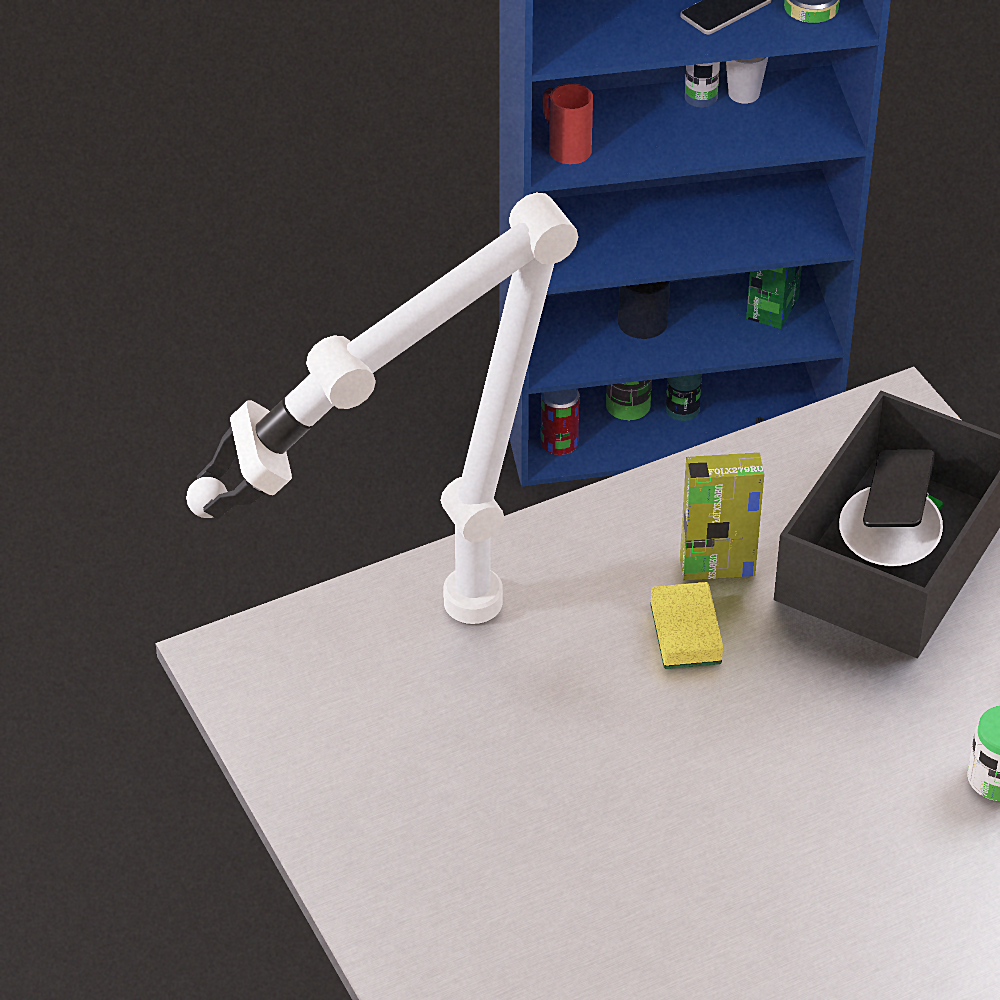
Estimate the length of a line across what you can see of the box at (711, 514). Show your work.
True size ≈ 9.8 cm
Edges: (683, 513), (759, 518)
Size in pixels = √((759 - 683)² + (518 - 513)²) = 76 px
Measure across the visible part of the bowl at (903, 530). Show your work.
True size ≈ 13.0 cm
Edges: (839, 520), (940, 537)
Size in pixels = √((940 - 839)² + (537 - 520)²) = 102 px
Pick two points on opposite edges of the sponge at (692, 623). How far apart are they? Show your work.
True size ≈ 7.9 cm
Edges: (656, 631), (716, 619)
Size in pixels = √((716 - 656)² + (631 - 619)²) = 61 px
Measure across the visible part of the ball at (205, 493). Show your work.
True size ≈ 4.5 cm
Edges: (195, 513), (213, 478)
Size in pixels = √((213 - 195)² + (513 - 478)²) = 39 px
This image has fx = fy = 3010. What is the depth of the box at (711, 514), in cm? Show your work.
Depth = focal length × true size / size in pixels = 3010 × 9.8 / 76 = 388.1 cm
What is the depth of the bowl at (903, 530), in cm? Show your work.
Depth = focal length × true size / size in pixels = 3010 × 13.0 / 102 = 383.6 cm
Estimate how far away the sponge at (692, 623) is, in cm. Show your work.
Depth = focal length × true size / size in pixels = 3010 × 7.9 / 61 = 389.8 cm
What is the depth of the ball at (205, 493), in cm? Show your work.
Depth = focal length × true size / size in pixels = 3010 × 4.5 / 39 = 347.3 cm
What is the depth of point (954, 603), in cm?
381.8
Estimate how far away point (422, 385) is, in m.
5.41
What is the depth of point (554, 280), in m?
4.92
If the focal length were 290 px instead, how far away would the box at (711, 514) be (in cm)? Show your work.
Depth = focal length × true size / size in pixels = 290 × 9.8 / 76 = 37.4 cm
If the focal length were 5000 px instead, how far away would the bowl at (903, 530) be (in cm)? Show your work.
Depth = focal length × true size / size in pixels = 5000 × 13.0 / 102 = 637.3 cm
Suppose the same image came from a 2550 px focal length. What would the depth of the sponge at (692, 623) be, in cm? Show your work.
Depth = focal length × true size / size in pixels = 2550 × 7.9 / 61 = 330.2 cm
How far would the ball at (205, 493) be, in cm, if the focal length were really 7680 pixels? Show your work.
Depth = focal length × true size / size in pixels = 7680 × 4.5 / 39 = 886.2 cm
